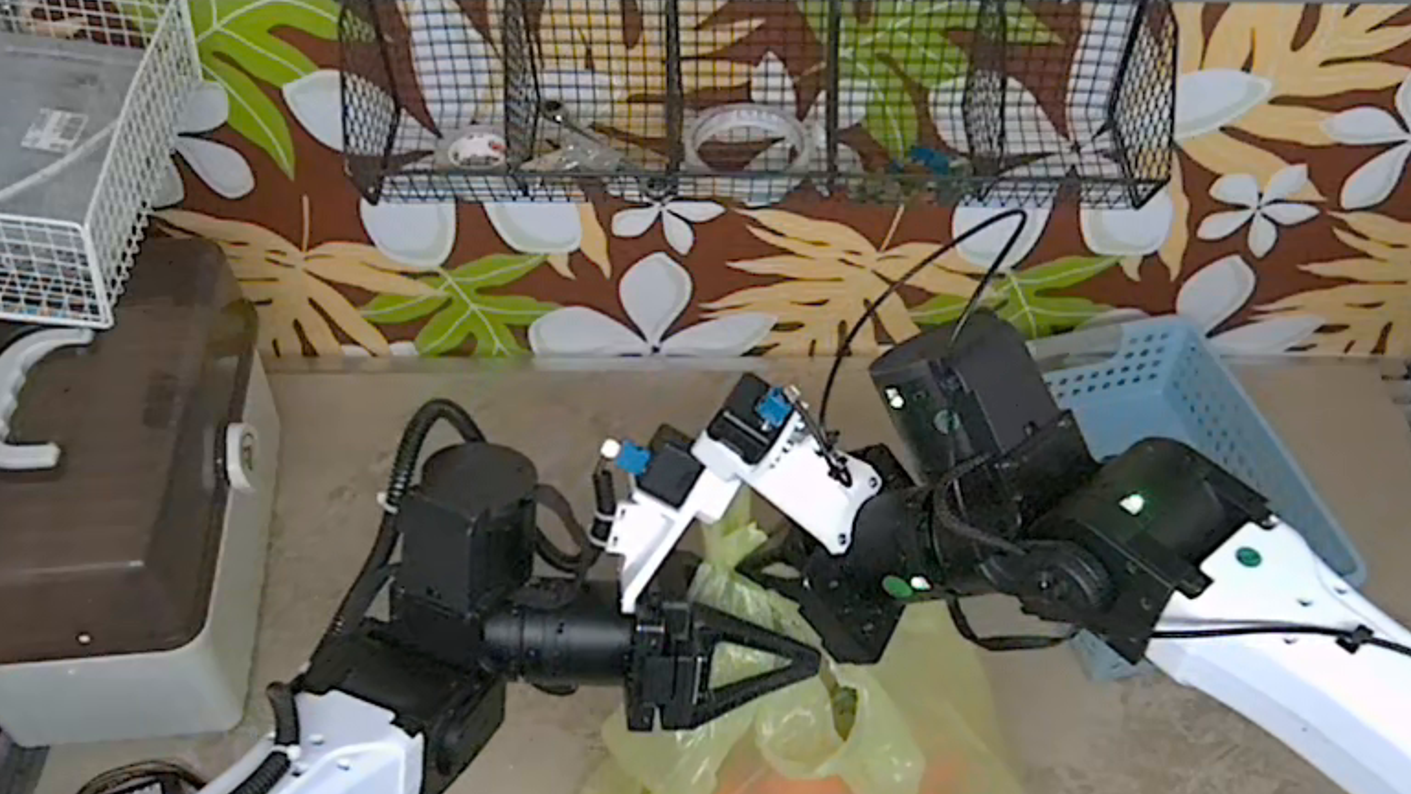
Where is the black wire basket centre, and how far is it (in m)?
(680, 54), 0.987 m
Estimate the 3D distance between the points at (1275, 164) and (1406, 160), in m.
0.106
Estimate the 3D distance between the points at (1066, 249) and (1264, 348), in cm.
24.2
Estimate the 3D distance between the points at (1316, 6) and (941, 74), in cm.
28.0
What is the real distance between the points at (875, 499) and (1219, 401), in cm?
57.8
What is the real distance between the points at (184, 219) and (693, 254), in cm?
43.4
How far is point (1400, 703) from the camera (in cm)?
48.9
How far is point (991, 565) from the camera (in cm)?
56.7
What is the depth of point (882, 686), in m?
0.756
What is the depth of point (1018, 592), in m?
0.578
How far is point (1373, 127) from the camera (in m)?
1.072
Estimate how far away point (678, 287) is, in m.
1.207
